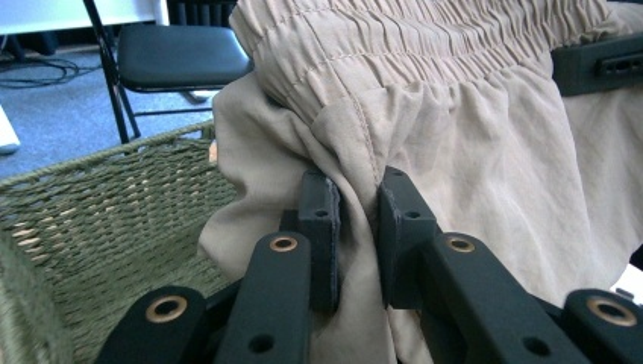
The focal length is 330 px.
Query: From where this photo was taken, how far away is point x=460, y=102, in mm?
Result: 128 millimeters
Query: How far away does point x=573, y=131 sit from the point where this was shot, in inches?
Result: 6.5 inches
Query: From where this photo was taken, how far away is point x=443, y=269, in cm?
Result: 6.4 centimeters
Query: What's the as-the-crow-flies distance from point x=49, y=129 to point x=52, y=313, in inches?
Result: 55.4 inches
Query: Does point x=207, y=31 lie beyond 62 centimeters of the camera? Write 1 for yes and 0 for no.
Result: 1
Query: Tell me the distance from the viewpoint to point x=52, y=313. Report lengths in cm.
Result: 23.3 centimeters
